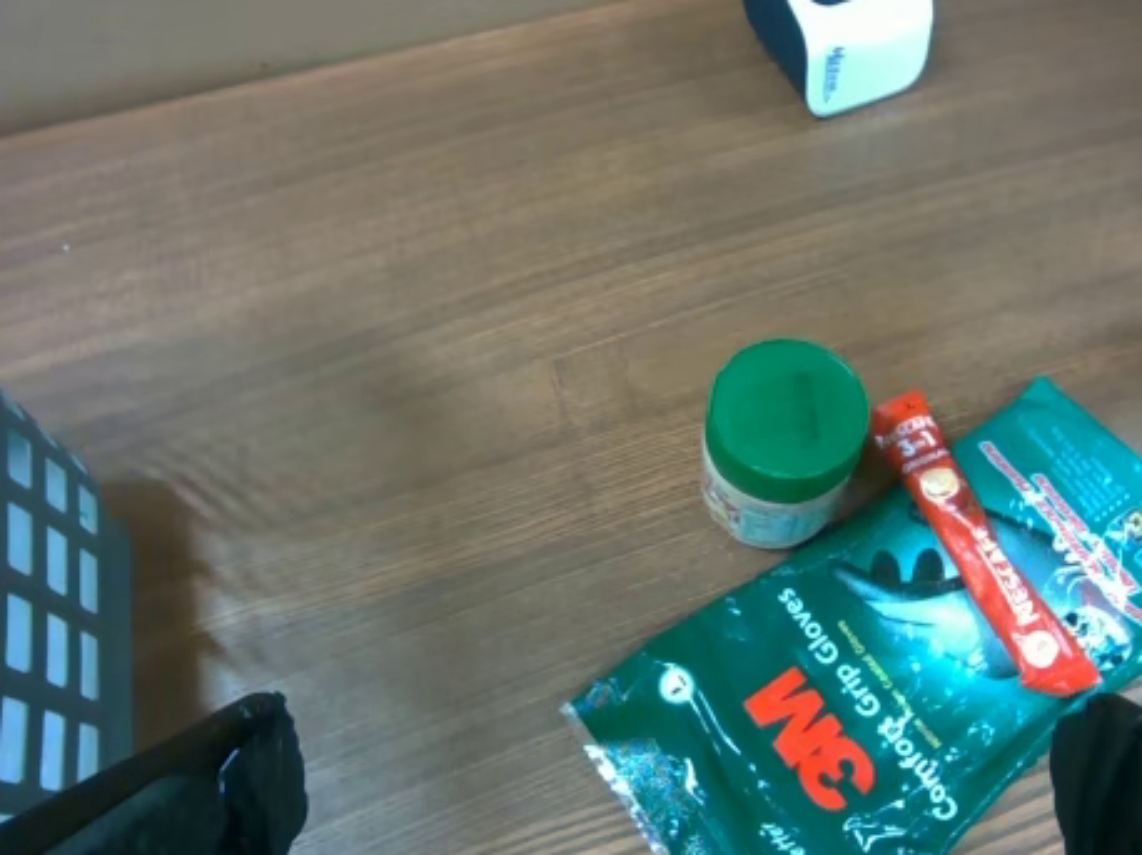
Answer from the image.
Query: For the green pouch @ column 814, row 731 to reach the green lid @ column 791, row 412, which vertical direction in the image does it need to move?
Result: up
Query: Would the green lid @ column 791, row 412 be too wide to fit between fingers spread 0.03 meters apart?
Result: Yep
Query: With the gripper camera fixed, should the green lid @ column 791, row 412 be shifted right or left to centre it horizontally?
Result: left
